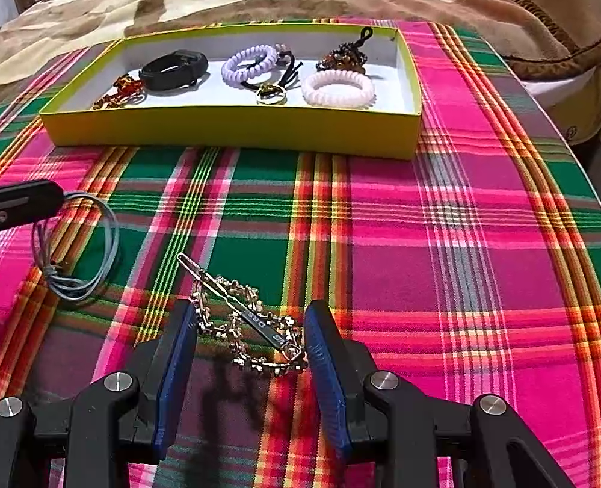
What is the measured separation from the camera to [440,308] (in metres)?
0.156

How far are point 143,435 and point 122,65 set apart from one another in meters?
0.375

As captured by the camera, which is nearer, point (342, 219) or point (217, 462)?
point (217, 462)

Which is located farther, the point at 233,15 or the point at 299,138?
the point at 233,15

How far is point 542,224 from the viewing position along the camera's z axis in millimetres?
182

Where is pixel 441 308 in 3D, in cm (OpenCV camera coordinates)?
(6.4, 2.9, 15.6)

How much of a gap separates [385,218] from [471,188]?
0.060 m

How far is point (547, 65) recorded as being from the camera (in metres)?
0.504

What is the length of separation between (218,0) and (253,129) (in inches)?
24.59

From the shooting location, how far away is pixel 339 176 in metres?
0.209

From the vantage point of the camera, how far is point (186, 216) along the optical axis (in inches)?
7.67

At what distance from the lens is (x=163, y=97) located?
0.278m

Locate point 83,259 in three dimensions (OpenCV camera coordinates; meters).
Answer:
(-0.117, 0.010, 0.177)

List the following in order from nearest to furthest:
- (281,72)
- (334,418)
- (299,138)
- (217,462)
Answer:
(334,418), (217,462), (299,138), (281,72)

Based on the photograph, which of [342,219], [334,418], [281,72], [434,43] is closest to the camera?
[334,418]

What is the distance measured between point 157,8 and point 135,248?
75.4 cm

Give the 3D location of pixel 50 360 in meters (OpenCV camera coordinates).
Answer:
(-0.115, 0.058, 0.139)

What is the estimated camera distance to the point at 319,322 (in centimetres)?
10.9

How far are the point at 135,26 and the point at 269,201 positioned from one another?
2.152 ft

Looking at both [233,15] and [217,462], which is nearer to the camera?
[217,462]

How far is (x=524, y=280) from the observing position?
6.36 inches

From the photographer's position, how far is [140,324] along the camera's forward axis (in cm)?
15.4

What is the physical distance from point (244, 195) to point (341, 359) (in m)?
0.131
